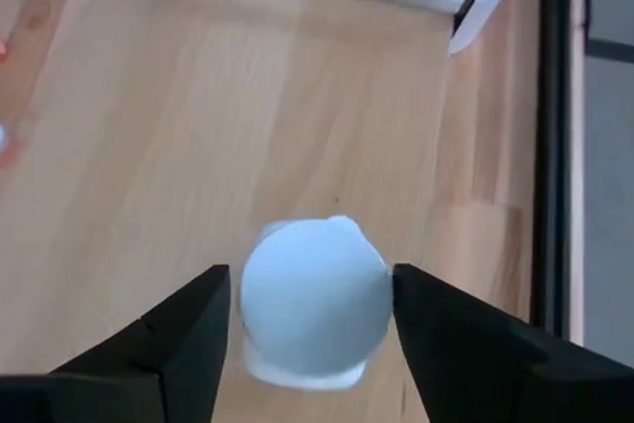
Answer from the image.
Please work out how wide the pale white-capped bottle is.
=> 3.7 cm
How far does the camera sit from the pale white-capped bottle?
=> 10.3 cm
